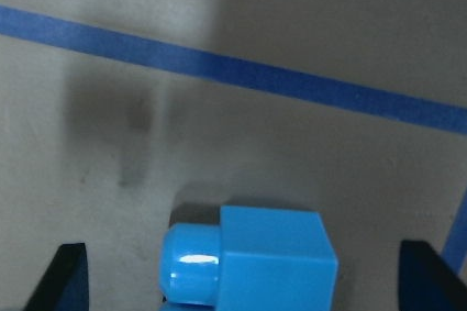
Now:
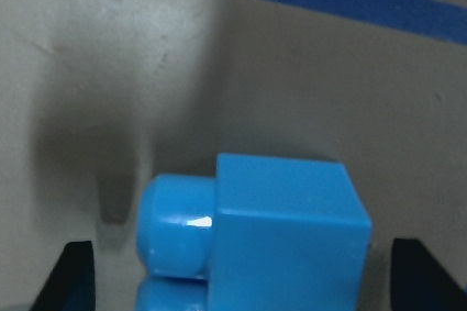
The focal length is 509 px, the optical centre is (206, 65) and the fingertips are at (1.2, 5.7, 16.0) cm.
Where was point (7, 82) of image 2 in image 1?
[57, 152]
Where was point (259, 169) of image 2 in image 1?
[252, 219]
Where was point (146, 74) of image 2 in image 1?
[165, 145]
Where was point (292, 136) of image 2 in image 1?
[279, 192]
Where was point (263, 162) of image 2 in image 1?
[255, 213]
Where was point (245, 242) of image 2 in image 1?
[242, 276]
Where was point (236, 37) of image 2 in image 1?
[236, 118]
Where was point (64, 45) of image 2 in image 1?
[103, 124]
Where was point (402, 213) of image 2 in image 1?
[365, 253]
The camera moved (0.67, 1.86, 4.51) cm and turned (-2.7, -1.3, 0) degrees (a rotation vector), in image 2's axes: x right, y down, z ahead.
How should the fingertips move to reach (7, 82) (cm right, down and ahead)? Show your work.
Match in image 1: (57, 152)
Lens distortion: small
Without the rotation = (57, 152) rotated by (2.7, 1.3, 0) degrees = (70, 127)
Parallax in x = 70 - 7 = 63 px
Pixels from centre = 70 - 206 = -136 px
Depth = (focal length · move right - pixels from centre · move ahead) / parallax = (509 · 0.67 - (-136) · 4.51) / 63 = (341.03 - (-613.36)) / 63 = 954.39 / 63 = 15.1 cm
Right of the camera = (x - centre x) · depth / focal length = (7 - 206) · 15.1 / 509 = -5.9 cm
Down from the camera = (y - centre y) · depth / focal length = (82 - 65) · 15.1 / 509 = 0.5 cm
Offset = (right, down, depth) - fingertips = (-5.9, 0.5, 15.1) - (1.2, 5.7, 16.0) = (-7.1, -5.2, -0.9) cm
Between the fingers? no
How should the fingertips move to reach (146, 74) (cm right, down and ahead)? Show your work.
Match in image 1: (165, 145)
Lens distortion: small
Without the rotation = (165, 145) rotated by (2.7, 1.3, 0) degrees = (177, 120)
Parallax in y = 120 - 74 = 46 px
Pixels from centre = 120 - 65 = 55 px
Depth = (focal length · move down - pixels from centre · move ahead) / parallax = (509 · 1.86 - 55 · 4.51) / 46 = (946.74 - 248.05) / 46 = 698.69 / 46 = 15.2 cm
Right of the camera = (x - centre x) · depth / focal length = (146 - 206) · 15.2 / 509 = -1.8 cm
Down from the camera = (y - centre y) · depth / focal length = (74 - 65) · 15.2 / 509 = 0.3 cm
Offset = (right, down, depth) - fingertips = (-1.8, 0.3, 15.2) - (1.2, 5.7, 16.0) = (-3.0, -5.4, -0.8) cm
Between the fingers? no
